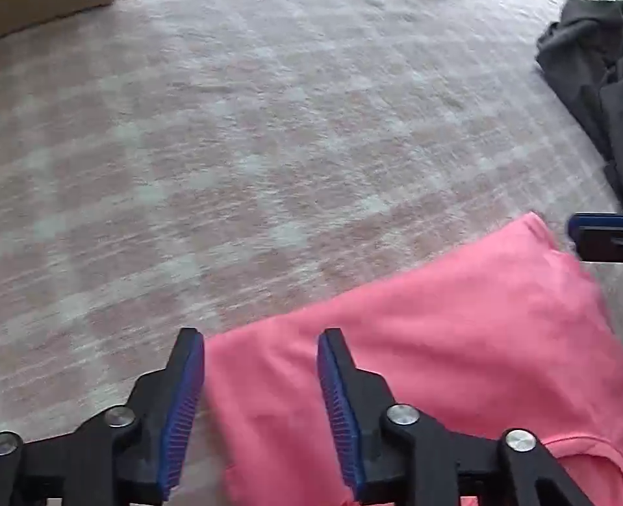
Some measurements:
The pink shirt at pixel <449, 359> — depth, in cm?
Approx. 16 centimetres.

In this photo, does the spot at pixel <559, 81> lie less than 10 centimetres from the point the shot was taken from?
No.

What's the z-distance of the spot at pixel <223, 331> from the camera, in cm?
Approx. 16 centimetres.

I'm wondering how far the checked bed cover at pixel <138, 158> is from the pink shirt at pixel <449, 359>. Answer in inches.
Approx. 7 inches.

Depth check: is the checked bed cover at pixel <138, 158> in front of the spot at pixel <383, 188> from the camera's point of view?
Yes.

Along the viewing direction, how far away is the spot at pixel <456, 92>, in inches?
Approx. 11 inches.

